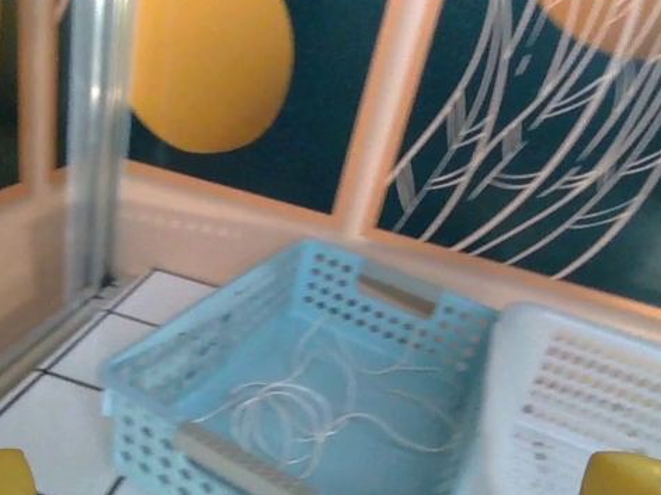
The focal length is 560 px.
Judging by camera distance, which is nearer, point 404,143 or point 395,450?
point 395,450

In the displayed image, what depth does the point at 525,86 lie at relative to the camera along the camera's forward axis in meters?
0.477

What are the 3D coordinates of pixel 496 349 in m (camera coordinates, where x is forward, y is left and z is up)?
(0.394, -0.116, -0.072)

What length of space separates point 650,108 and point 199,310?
39.4cm

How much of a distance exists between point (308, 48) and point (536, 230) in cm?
26.2

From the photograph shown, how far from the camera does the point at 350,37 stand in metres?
0.483

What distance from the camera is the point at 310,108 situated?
50.9 cm

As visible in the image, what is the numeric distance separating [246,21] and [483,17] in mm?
199

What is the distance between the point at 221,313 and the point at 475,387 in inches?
8.67

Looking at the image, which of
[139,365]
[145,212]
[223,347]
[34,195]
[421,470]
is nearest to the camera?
[139,365]

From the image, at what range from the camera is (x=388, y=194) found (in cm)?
52.6

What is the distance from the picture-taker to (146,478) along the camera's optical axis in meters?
0.325

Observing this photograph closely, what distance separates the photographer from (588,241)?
1.687 ft

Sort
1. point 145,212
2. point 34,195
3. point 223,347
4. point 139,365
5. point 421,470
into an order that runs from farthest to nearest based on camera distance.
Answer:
point 145,212
point 34,195
point 223,347
point 421,470
point 139,365

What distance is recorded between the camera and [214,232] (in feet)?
1.859

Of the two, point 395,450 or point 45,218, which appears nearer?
point 395,450

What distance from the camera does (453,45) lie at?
474 millimetres

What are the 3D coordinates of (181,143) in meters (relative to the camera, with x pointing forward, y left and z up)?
(0.539, 0.145, 0.101)

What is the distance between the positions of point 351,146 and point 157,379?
0.893ft

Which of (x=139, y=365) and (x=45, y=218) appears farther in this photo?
(x=45, y=218)

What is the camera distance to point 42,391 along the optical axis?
0.387m

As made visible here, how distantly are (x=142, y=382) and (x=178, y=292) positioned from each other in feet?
0.728

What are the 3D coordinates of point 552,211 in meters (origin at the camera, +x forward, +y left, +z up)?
(0.509, -0.197, 0.032)
